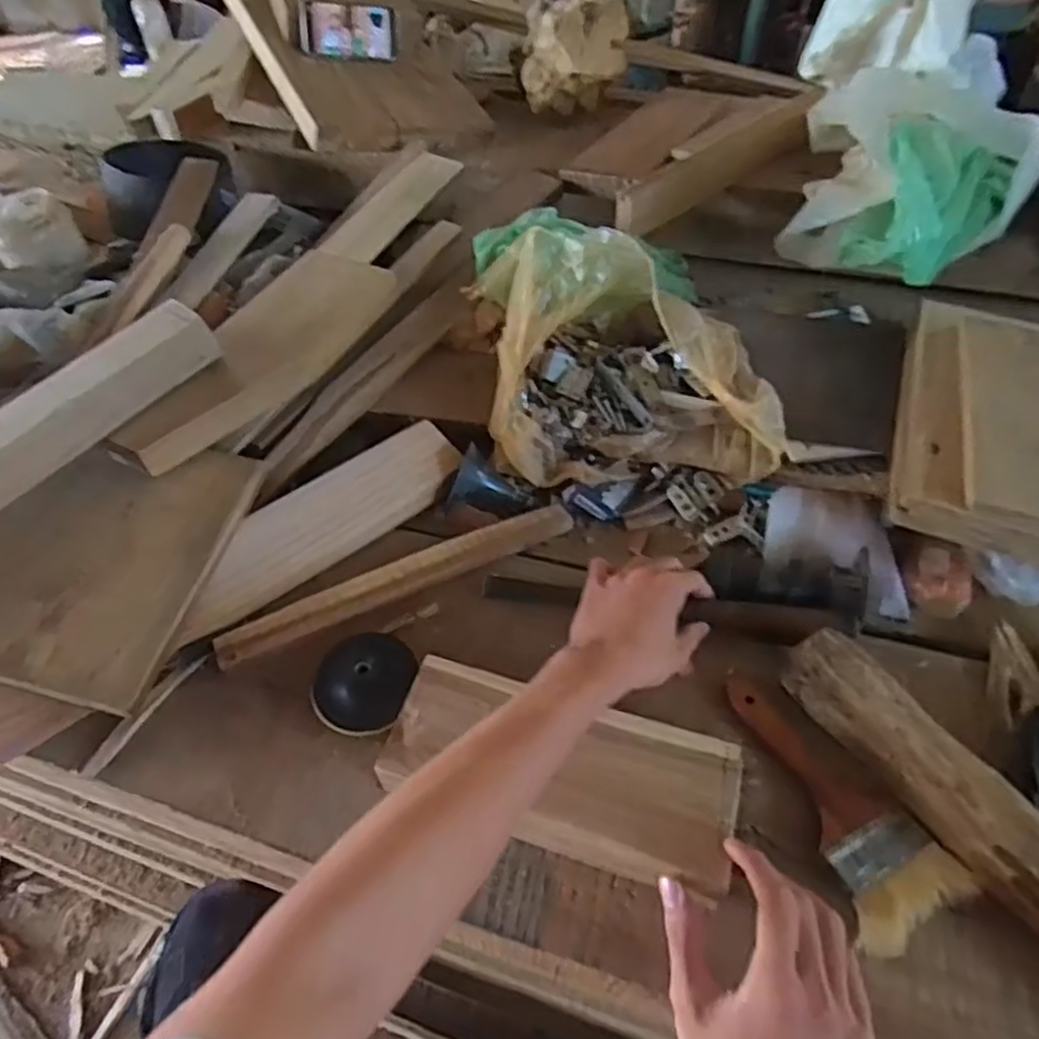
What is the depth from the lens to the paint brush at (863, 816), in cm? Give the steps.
Edge pixels: (729, 673), (926, 921)
Actual size across the view ~ 22.1 cm
Size in the image = sqrt((926 - 729)**2 + (921 - 673)**2) = 317 px
Focal length ~ 700 px
Distance = focal length * actual size / size in the image = 700 * 22.1 / 317 = 48.8 cm
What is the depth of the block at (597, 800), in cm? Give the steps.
Edge pixels: (392, 726), (734, 826)
Actual size across the view ~ 24.7 cm
Size in the image = sqrt((734 - 392)**2 + (826 - 726)**2) = 356 px
Distance = focal length * actual size / size in the image = 700 * 24.7 / 356 = 48.6 cm
